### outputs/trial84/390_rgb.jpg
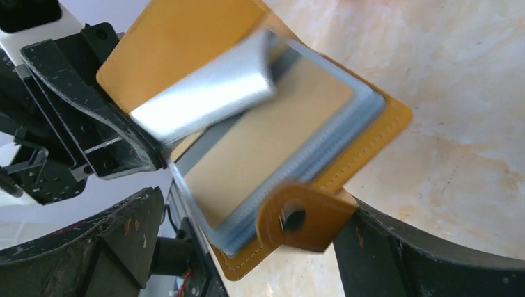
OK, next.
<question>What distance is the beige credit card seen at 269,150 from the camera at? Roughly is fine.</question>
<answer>13 cm.</answer>
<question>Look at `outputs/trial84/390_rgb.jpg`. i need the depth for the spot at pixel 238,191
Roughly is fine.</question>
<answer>13 cm.</answer>
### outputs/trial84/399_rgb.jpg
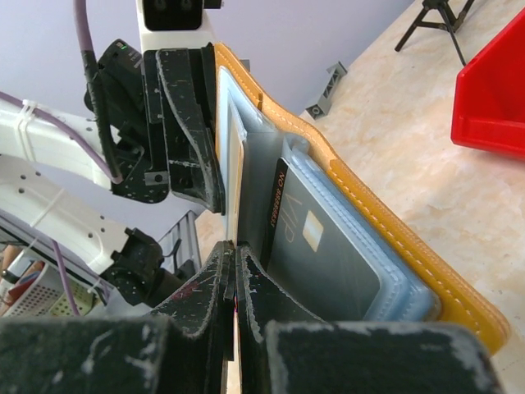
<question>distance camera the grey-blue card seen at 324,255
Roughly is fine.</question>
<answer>11 cm.</answer>
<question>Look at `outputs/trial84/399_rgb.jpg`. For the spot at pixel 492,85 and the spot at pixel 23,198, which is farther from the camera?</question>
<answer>The spot at pixel 23,198.</answer>
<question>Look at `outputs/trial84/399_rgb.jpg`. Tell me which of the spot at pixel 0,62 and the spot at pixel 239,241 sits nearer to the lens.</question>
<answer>The spot at pixel 239,241.</answer>
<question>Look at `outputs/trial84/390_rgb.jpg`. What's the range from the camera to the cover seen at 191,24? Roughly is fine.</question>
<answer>17 cm.</answer>
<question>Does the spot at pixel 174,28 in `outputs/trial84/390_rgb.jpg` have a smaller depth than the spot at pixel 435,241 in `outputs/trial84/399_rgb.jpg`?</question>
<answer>Yep.</answer>
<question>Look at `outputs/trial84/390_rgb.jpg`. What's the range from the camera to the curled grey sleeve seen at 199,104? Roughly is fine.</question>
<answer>15 cm.</answer>
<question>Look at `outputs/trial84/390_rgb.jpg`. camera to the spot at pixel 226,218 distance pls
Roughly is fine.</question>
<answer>13 cm.</answer>
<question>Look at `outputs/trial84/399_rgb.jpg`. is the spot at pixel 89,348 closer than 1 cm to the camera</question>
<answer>Nope.</answer>
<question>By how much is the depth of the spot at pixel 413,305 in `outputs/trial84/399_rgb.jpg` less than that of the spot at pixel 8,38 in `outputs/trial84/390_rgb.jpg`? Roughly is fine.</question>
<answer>12 cm.</answer>
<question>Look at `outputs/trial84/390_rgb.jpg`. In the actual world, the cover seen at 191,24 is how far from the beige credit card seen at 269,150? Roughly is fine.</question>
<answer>9 cm.</answer>
